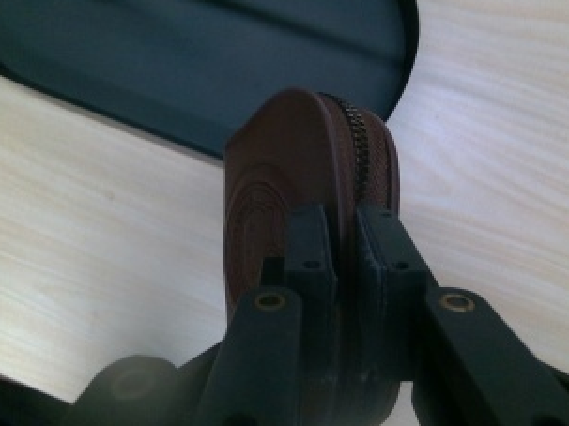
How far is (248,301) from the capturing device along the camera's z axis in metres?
0.07

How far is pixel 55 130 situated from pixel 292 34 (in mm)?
167

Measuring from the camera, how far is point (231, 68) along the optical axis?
0.847ft

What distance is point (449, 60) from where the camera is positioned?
248 mm

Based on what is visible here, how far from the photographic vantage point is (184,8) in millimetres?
256

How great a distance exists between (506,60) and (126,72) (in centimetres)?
23.9

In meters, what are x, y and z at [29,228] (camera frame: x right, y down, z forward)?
(-0.173, 0.010, 0.284)

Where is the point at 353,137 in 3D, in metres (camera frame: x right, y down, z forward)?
(0.021, -0.023, 0.123)

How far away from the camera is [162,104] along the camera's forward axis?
0.27m

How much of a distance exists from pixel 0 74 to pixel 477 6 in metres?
0.30

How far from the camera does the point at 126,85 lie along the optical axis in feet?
0.87

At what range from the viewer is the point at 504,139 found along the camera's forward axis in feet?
0.82

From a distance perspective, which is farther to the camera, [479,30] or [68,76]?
[68,76]

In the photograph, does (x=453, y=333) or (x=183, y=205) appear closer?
(x=453, y=333)

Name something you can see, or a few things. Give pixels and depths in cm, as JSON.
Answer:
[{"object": "brown zipped pouch", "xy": [308, 175], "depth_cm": 12.7}]

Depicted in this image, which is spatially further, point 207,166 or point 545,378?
point 207,166

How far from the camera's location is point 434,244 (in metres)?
0.26

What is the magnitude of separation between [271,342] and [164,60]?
0.24m
